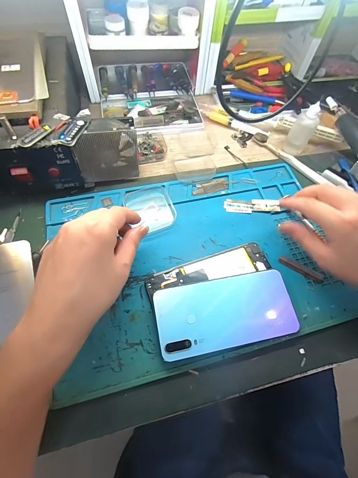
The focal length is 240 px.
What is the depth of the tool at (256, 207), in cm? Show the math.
Edges: (223, 207), (280, 207)
Actual size across the line of sight ≈ 8.3 cm
Apparent size = 280 - 223 = 57 px
Depth = focal length * actual size / apparent size = 240 * 8.3 / 57 = 34.9 cm
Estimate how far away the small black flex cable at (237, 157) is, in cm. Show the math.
Edges: (225, 146), (247, 167)
Actual size across the line of sight ≈ 5.3 cm
Apparent size = sqrt((247 - 225)^2 + (167 - 146)^2) = 30 px
Depth = focal length * actual size / apparent size = 240 * 5.3 / 30 = 42.4 cm
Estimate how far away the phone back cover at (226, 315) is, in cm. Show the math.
Edges: (157, 328), (291, 299)
Actual size across the line of sight ≈ 15.2 cm
Apparent size = sqrt((291 - 157)^2 + (328 - 299)^2) = 137 px
Depth = focal length * actual size / apparent size = 240 * 15.2 / 137 = 26.6 cm
